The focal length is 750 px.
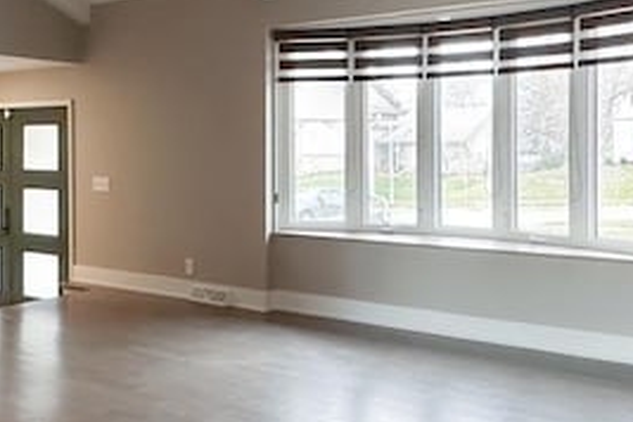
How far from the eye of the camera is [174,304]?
6489 mm

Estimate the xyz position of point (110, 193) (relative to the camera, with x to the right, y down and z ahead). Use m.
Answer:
(-1.82, -0.17, 7.22)

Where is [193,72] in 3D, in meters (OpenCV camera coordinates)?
(-0.99, -1.17, 6.49)

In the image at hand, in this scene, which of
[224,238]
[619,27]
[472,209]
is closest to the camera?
[619,27]

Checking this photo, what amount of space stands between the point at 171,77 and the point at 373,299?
265 centimetres

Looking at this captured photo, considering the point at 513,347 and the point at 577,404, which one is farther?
the point at 513,347

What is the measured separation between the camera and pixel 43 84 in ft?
25.2

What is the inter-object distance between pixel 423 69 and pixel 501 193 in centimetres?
109

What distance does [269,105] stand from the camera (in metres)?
6.02

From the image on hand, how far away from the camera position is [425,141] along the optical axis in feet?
18.3

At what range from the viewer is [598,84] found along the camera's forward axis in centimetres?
470

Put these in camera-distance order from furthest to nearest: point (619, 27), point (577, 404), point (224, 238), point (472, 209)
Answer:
1. point (224, 238)
2. point (472, 209)
3. point (619, 27)
4. point (577, 404)

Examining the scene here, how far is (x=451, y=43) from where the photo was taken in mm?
5332

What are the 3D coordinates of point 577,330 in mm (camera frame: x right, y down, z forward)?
(1640, 753, 4562)

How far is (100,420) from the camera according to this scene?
379cm

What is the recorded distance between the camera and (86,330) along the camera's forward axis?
5639mm

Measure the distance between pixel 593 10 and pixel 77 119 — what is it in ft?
16.1

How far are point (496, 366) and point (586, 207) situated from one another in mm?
1242

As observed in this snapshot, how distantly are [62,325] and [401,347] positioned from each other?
2512 mm

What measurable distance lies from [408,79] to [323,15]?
0.80 m

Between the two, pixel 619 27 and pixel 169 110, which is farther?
pixel 169 110

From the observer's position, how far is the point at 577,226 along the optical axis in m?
4.83

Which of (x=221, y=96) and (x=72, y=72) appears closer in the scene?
(x=221, y=96)
